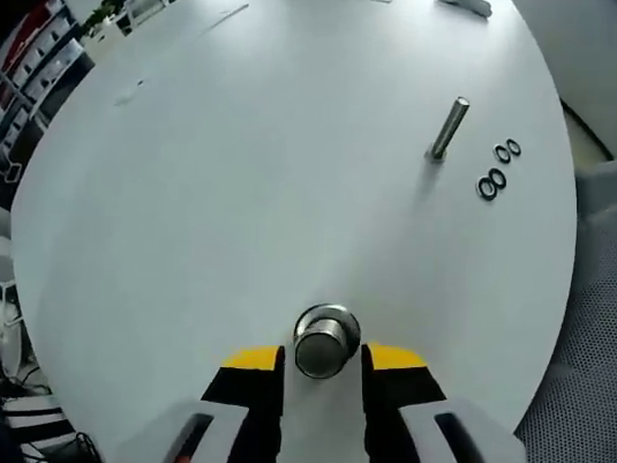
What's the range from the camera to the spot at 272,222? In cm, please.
16.5 cm
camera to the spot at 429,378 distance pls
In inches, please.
2.6 in
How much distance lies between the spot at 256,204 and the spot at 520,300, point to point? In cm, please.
21.3 cm
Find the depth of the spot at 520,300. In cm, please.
12.5 cm
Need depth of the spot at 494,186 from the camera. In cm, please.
15.3 cm
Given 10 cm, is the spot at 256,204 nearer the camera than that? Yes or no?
no
